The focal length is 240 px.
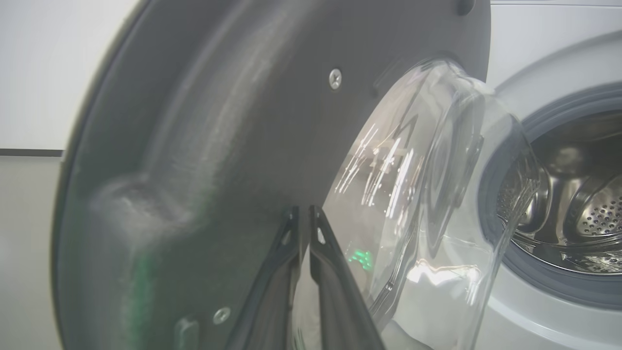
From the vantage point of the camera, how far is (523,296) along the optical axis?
422mm

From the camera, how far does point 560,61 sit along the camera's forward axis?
0.31 meters

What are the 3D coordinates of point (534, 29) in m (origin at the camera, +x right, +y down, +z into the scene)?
(0.299, -0.216, 0.302)

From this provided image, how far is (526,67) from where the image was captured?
0.32m

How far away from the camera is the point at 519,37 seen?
31.5 centimetres

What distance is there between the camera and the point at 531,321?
0.42 meters

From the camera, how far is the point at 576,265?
37.2 cm

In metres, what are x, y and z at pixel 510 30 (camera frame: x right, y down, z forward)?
(0.278, -0.224, 0.319)

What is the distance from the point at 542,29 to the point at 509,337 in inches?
20.81

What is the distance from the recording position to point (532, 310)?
0.42 meters

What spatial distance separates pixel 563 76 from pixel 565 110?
46 millimetres

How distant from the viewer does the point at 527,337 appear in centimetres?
42.8

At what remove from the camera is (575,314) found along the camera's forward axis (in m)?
0.38

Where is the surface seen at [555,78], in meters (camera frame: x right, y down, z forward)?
(0.340, -0.156, 0.316)

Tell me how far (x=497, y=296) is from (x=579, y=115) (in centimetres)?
33.5
